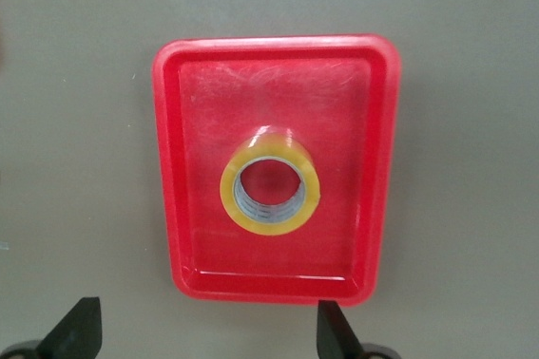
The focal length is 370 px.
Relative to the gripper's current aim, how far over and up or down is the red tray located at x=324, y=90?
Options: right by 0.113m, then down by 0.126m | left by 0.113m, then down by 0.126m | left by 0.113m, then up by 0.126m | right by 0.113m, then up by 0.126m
right by 0.113m, then up by 0.126m
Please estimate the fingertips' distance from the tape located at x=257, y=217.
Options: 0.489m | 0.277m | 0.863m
0.277m
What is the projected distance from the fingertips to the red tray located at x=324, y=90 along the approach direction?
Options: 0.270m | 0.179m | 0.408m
0.270m
